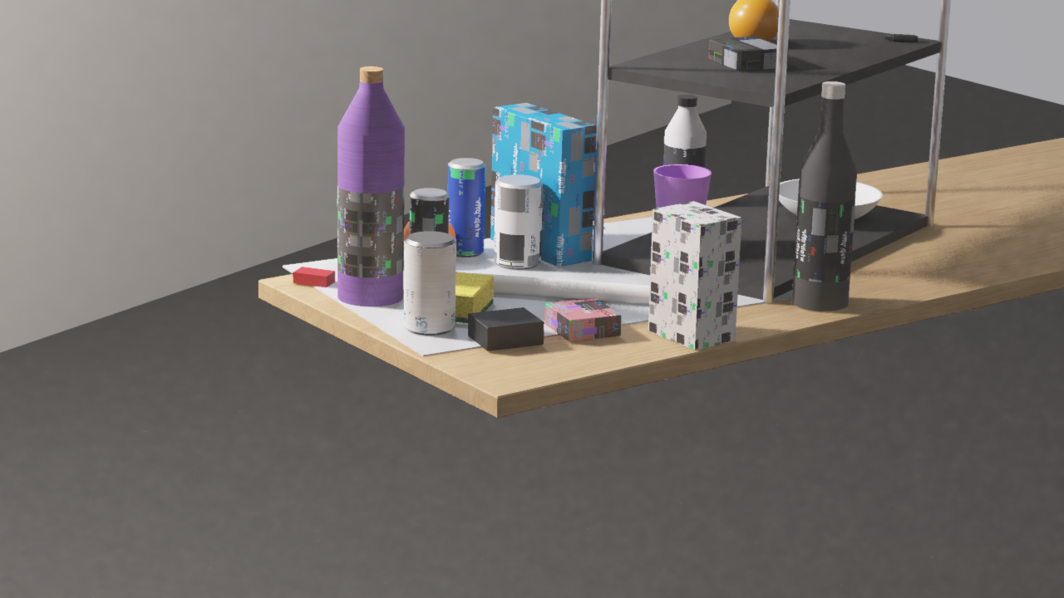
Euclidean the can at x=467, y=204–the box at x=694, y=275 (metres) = 0.48
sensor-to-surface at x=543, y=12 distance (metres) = 7.33
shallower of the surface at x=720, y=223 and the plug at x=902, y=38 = surface at x=720, y=223
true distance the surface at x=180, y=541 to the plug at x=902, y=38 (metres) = 1.85
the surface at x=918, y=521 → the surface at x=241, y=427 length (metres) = 1.48
